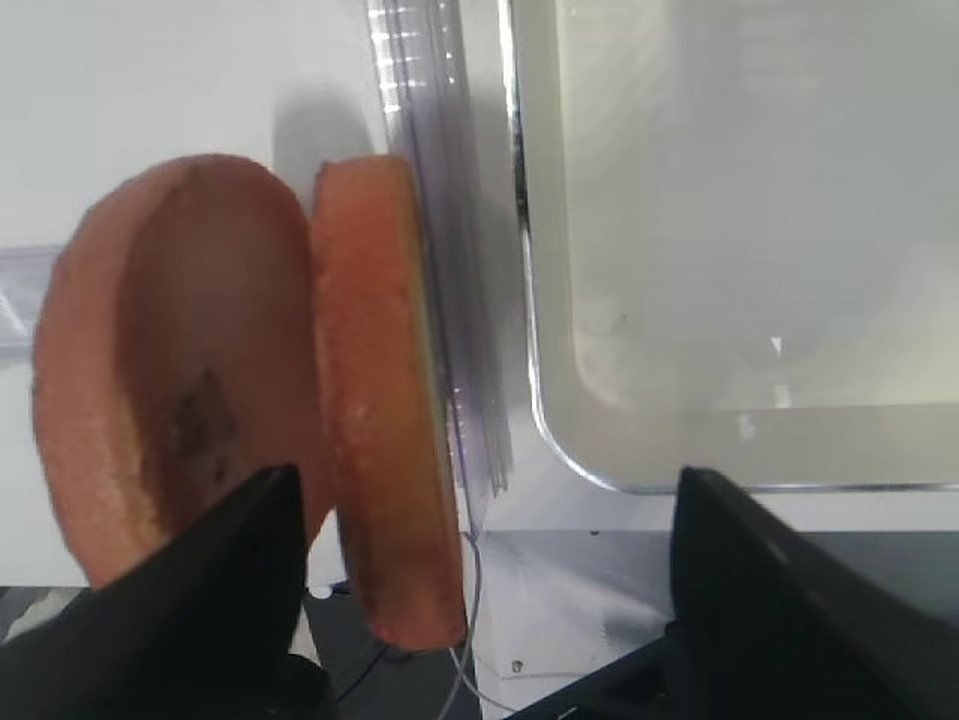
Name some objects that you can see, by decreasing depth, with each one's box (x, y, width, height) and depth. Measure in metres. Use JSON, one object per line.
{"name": "clear plastic tray", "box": [512, 0, 447, 492], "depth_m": 0.181}
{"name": "clear plastic strip", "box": [367, 0, 142, 531], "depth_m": 0.174}
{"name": "brown curved foam object", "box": [34, 156, 299, 429], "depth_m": 0.123}
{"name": "brown curved foam object", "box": [312, 158, 153, 492], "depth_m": 0.108}

